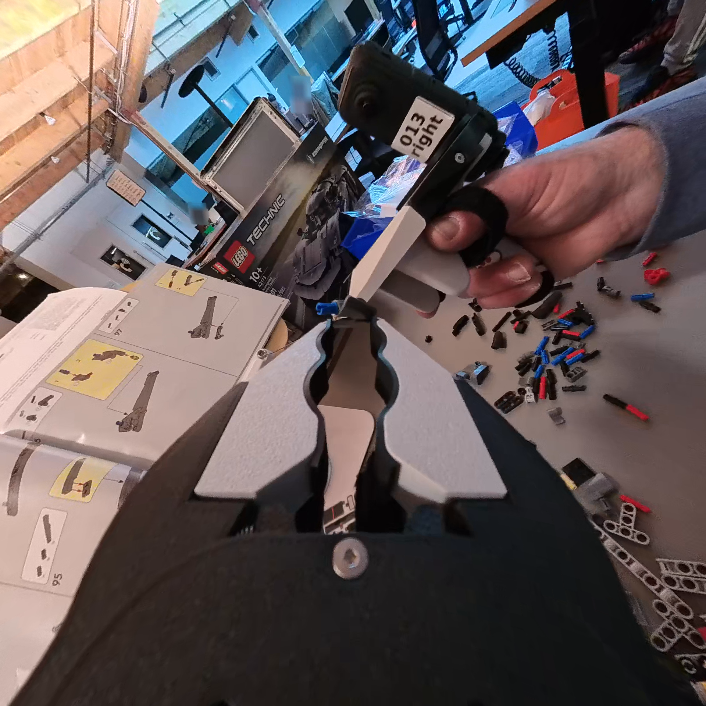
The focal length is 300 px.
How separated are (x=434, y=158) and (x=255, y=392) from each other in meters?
0.18

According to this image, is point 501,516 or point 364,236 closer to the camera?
point 501,516

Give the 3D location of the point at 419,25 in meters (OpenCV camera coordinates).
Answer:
(0.515, -2.526, 2.285)

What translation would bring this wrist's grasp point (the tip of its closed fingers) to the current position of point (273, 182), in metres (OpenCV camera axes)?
(-0.140, -0.283, 0.367)

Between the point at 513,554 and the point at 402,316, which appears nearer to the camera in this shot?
the point at 513,554

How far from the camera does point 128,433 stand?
28.8 centimetres

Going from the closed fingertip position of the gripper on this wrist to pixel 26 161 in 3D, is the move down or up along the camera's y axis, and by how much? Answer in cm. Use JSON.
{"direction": "up", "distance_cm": 283.3}

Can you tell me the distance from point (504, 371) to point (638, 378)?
10.9cm

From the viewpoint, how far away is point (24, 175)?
4498mm

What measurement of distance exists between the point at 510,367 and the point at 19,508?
1.535 feet

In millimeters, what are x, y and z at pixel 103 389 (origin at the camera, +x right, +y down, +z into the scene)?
(-261, 38, 309)

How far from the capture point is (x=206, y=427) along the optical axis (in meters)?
0.08

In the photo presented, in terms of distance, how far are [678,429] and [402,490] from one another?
277 millimetres

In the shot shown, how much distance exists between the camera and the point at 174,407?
30.6cm

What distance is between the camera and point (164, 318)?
14.42 inches

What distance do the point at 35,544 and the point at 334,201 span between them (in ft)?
2.10

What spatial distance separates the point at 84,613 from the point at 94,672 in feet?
0.04

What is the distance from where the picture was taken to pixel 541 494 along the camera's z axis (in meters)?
0.06

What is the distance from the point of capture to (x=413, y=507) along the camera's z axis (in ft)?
0.22

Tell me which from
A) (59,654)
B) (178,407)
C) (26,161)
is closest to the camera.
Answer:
(59,654)

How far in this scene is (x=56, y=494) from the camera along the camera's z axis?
243 millimetres

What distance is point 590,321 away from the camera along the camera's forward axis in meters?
0.29

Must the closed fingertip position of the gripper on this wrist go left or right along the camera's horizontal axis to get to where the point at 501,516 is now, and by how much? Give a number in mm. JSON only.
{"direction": "right", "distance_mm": 29}

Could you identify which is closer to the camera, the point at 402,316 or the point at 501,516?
the point at 501,516

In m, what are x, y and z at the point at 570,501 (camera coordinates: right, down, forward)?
(0.045, 0.031, 0.061)

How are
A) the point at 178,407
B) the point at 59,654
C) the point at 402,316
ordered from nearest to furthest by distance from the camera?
the point at 59,654 → the point at 178,407 → the point at 402,316

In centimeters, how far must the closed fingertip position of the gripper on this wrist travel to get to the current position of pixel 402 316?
36.7
